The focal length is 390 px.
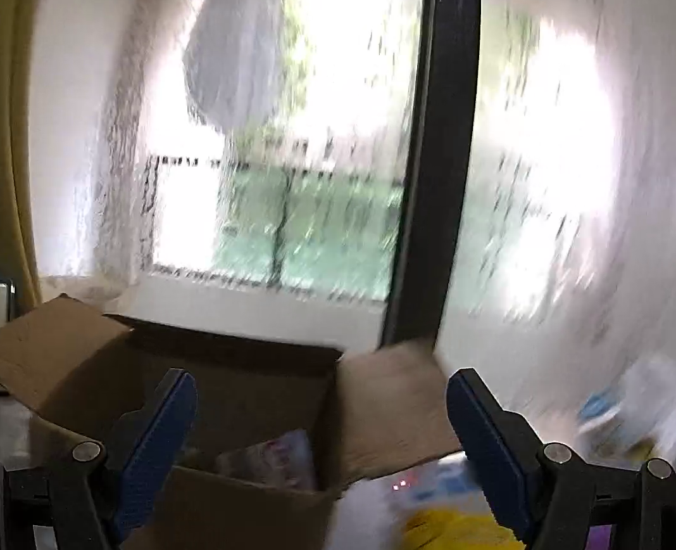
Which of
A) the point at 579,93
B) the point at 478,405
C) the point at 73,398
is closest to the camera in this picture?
the point at 478,405

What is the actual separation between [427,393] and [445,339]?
0.176 metres

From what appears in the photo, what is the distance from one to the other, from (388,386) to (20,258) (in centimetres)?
51.1

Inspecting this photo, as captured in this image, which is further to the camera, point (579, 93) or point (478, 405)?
point (579, 93)

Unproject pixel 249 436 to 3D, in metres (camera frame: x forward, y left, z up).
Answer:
(0.494, 0.121, -0.224)

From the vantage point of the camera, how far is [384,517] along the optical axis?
37.4 cm

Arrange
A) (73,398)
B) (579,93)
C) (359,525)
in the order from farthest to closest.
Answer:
(579,93) > (359,525) > (73,398)

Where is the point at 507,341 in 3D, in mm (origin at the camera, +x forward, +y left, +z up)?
(516, -243, -95)

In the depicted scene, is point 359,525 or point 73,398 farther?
point 359,525

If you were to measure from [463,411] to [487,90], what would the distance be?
463mm

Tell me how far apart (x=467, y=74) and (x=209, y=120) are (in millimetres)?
357

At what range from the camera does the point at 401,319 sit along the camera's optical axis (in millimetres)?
503

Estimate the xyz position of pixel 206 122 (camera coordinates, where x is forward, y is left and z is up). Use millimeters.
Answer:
(500, 186, 216)

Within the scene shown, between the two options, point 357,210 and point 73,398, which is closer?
point 73,398

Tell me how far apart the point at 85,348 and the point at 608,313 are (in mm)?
724

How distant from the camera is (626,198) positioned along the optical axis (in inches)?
18.05

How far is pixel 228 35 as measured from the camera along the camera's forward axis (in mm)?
466

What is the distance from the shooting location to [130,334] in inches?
17.80

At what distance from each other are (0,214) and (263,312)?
424 mm

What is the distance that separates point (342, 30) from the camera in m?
0.462

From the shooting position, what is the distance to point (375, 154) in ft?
1.657

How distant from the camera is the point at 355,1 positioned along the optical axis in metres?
0.451

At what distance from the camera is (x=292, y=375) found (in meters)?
0.483
